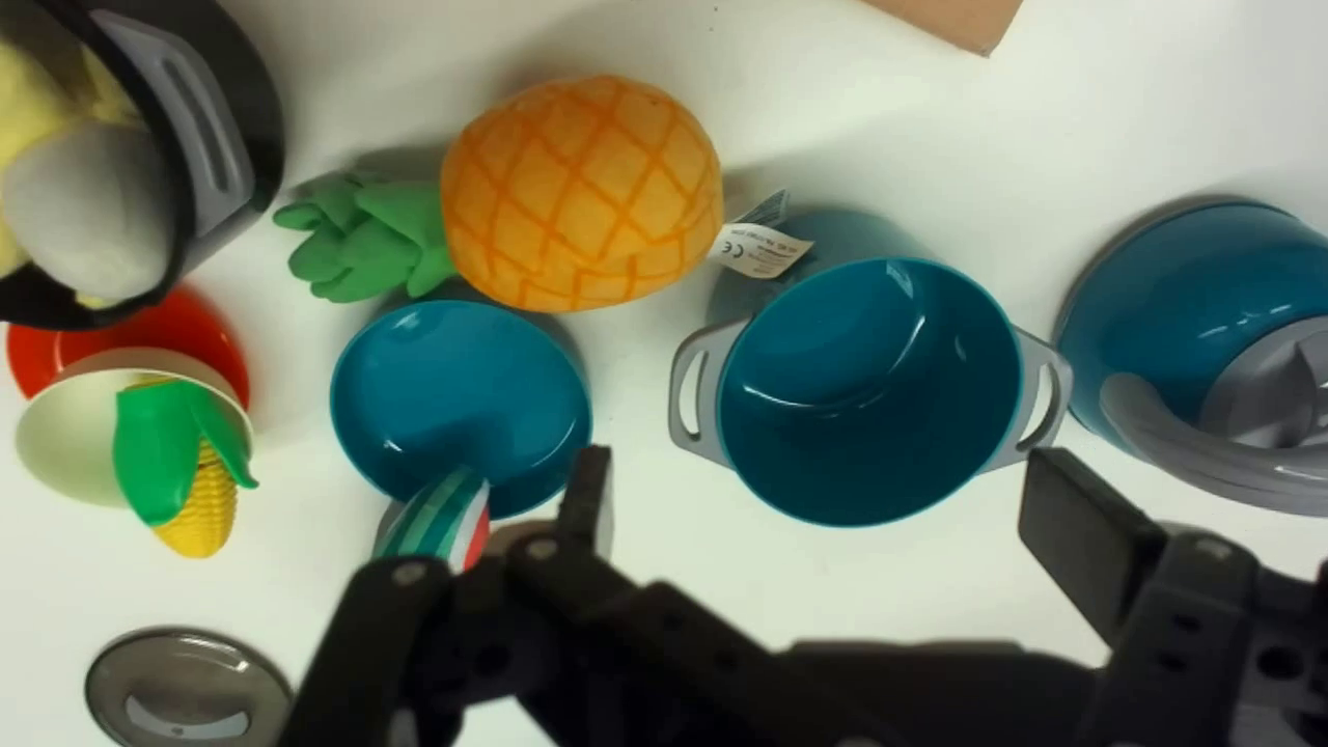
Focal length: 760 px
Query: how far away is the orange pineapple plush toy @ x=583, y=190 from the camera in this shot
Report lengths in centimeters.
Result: I'd say 23.7 cm.
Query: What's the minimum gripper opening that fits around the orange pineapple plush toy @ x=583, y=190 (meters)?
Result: 0.094 m, roughly.
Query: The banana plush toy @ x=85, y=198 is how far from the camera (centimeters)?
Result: 22.3 cm from the camera.
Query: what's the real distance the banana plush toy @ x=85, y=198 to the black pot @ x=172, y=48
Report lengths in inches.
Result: 2.1 in
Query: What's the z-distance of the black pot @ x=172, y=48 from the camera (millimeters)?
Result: Looks like 210 mm.
